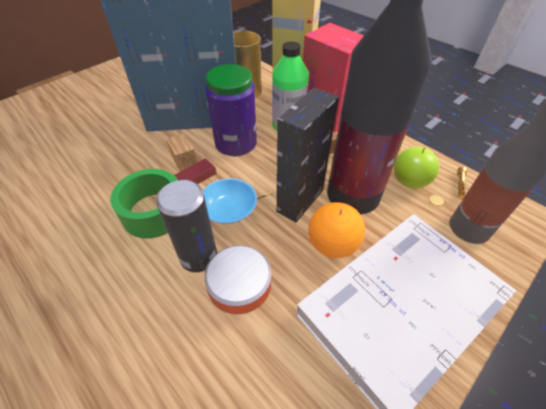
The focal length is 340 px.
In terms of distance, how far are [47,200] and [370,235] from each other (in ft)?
1.691

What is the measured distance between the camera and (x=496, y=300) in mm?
409

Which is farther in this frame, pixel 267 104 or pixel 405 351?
pixel 267 104

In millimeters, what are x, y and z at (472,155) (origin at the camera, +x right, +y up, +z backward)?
(1068, 263, -1822)

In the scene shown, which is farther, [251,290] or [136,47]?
[136,47]

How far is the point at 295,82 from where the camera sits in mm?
576

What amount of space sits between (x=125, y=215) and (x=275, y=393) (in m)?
0.298

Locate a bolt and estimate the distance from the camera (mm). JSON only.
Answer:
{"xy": [461, 181], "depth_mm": 562}

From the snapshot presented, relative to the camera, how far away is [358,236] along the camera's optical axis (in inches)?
17.32

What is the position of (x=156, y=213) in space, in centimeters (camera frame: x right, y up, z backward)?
(-16.2, -1.2, -47.2)

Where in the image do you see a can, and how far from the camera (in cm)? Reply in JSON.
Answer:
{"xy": [188, 223], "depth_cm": 38.0}

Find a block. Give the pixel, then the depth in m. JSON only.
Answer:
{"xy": [182, 151], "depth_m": 0.572}

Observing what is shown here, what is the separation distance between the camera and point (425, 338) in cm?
38.0

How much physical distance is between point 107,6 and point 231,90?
21.2 cm

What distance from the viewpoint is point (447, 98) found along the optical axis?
7.123 feet

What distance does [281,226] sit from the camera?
518 millimetres

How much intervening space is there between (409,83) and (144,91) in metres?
0.446

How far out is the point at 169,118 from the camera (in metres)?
0.645

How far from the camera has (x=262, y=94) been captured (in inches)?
29.53

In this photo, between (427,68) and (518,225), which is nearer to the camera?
(427,68)
